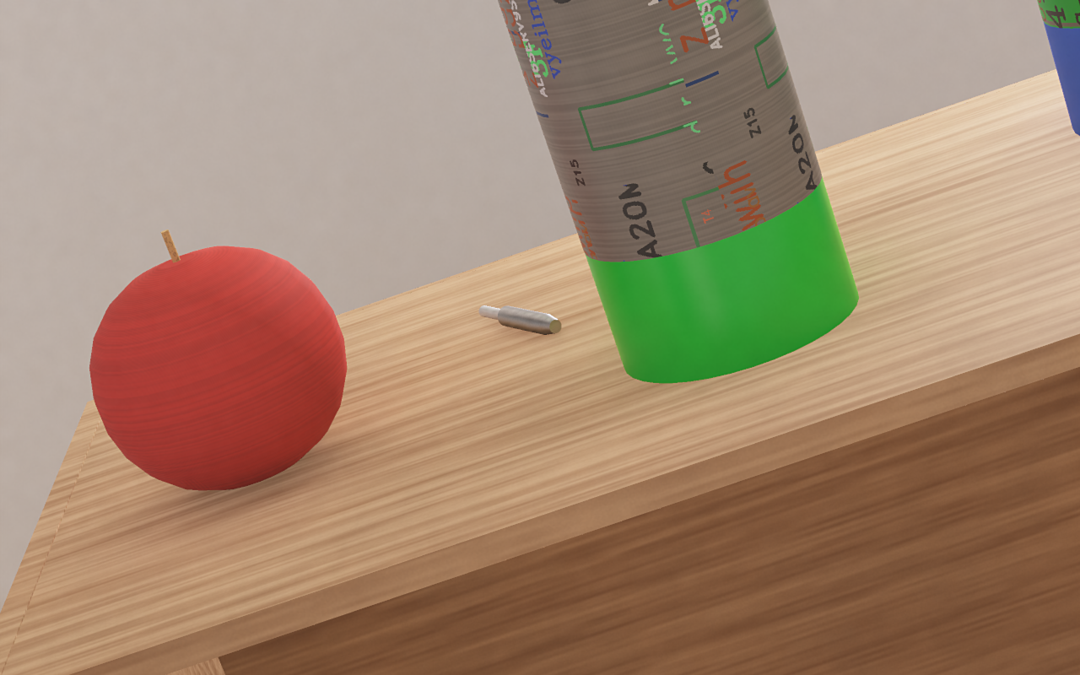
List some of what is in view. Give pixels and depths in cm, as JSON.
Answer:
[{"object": "plug", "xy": [522, 319], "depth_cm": 79.7}]

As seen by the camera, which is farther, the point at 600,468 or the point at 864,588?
the point at 864,588

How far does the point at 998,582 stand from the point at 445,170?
442.3 cm

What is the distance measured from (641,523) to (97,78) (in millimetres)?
3939

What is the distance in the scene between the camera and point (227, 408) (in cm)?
70.6

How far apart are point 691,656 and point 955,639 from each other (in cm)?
10.8

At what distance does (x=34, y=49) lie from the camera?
15.152 feet

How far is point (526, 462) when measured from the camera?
0.68 meters

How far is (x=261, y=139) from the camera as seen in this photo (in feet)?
16.36

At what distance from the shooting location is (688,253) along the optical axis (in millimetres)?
683

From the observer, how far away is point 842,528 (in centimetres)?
93.8

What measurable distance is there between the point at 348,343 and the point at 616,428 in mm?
203

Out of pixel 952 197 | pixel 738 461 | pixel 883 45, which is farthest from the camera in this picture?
pixel 883 45

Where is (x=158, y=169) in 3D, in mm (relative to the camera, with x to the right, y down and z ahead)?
(-781, -344, 4810)

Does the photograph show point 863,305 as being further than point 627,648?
No

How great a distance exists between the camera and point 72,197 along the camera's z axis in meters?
4.67

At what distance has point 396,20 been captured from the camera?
17.164 feet

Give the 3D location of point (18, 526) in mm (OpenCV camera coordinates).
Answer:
(-1019, 368, 4590)
